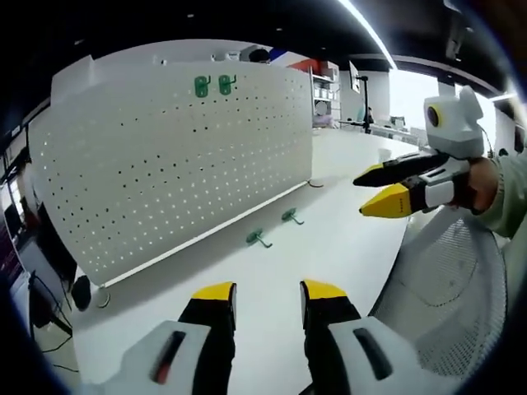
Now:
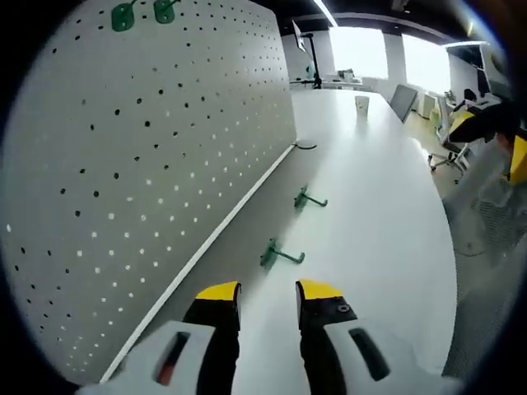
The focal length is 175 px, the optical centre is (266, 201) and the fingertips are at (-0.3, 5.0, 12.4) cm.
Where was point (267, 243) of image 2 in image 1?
[256, 233]
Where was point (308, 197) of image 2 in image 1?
[292, 217]
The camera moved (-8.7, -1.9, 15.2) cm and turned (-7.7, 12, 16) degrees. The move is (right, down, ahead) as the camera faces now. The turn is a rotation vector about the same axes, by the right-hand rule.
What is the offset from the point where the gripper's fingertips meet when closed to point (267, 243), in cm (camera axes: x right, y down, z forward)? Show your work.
Same point in image 1: (256, 233)
Lens distortion: small
With the camera's turn undone = (256, 233) rotated by (7.7, -12, -16) degrees = (225, 217)
Disparity in x = 225 - 267 = -42 px
Pixels from centre = 225 - 266 = -41 px
Depth = (focal length * move right - pixels from centre * move ahead) / disparity = (175 * (-8.7) - (-41) * 15.2) / (-42) = (-1522.5 - (-623.2)) / (-42) = -899.3 / (-42) = 21.4 cm
Right of the camera = (x - centre x) * depth / focal length = (267 - 266) * 21.4 / 175 = 0.1 cm
Down from the camera = (y - centre y) * depth / focal length = (243 - 201) * 21.4 / 175 = 5.1 cm
From the fingertips = (right, down, depth) - fingertips = (0.1, 5.1, 21.4) - (-0.3, 5.0, 12.4) = (0.4, 0.1, 9.0) cm
Between the fingers? no
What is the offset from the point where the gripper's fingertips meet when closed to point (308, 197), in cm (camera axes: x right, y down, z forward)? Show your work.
Same point in image 1: (292, 217)
Lens distortion: small
With the camera's turn undone = (292, 217) rotated by (7.7, -12, -16) degrees = (256, 191)
Disparity in x = 256 - 308 = -52 px
Pixels from centre = 256 - 266 = -10 px
Depth = (focal length * move right - pixels from centre * move ahead) / disparity = (175 * (-8.7) - (-10) * 15.2) / (-52) = (-1522.5 - (-152)) / (-52) = -1370.5 / (-52) = 26.4 cm
Right of the camera = (x - centre x) * depth / focal length = (308 - 266) * 26.4 / 175 = 6.3 cm
Down from the camera = (y - centre y) * depth / focal length = (197 - 201) * 26.4 / 175 = -0.6 cm
From the fingertips = (right, down, depth) - fingertips = (6.3, -0.6, 26.4) - (-0.3, 5.0, 12.4) = (6.6, -5.6, 14.0) cm
Between the fingers? no
